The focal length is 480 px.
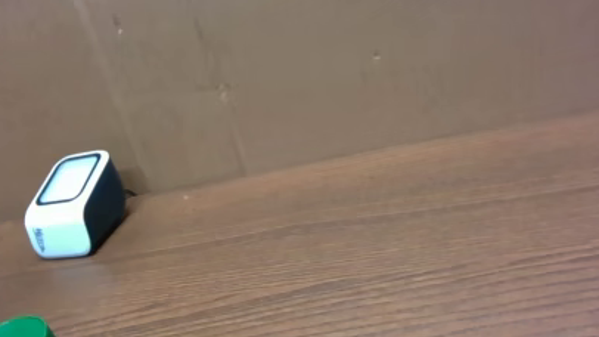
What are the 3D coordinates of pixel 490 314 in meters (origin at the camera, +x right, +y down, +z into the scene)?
(0.129, 0.099, 0.330)

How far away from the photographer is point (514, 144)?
0.548 metres

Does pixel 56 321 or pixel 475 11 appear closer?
pixel 56 321

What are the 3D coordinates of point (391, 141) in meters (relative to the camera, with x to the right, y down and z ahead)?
(0.114, -0.033, 0.616)

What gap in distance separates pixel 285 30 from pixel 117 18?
0.677 ft

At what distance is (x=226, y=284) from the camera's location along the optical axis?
429 mm

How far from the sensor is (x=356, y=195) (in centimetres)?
52.6

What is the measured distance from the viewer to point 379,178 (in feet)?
1.806

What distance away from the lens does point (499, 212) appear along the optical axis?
0.436m

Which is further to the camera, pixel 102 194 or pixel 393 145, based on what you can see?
pixel 393 145

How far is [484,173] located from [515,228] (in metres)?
0.105

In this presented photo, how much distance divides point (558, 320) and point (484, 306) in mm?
44

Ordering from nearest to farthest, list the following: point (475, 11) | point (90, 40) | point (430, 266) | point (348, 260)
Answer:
point (430, 266) < point (348, 260) < point (475, 11) < point (90, 40)

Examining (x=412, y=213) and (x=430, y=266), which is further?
(x=412, y=213)

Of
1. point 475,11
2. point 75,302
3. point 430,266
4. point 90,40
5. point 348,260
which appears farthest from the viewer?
point 90,40

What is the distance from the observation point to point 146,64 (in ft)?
1.971

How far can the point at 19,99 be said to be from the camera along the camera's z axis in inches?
25.28

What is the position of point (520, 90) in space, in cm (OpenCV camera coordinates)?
(25.2, -8.7, 57.9)

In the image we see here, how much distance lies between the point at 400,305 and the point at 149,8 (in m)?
0.443

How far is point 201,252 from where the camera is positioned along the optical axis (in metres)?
0.492

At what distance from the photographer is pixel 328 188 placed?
0.557 metres

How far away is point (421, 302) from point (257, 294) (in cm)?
13.6

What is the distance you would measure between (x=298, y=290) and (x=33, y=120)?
1.596 ft
